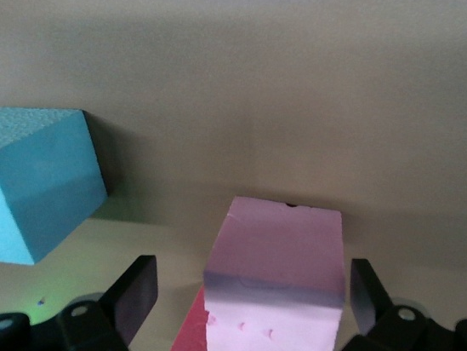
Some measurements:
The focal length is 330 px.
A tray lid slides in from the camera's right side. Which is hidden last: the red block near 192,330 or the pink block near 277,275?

The red block.

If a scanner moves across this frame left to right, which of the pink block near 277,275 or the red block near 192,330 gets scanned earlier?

The red block.

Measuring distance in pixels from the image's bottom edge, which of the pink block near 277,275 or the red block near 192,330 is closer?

The red block.

